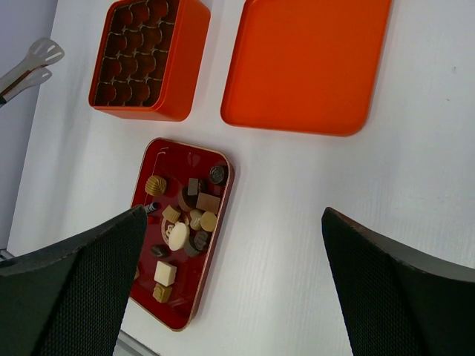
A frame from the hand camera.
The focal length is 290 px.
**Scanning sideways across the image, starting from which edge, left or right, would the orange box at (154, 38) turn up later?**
Right.

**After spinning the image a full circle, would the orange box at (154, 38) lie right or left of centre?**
Left.

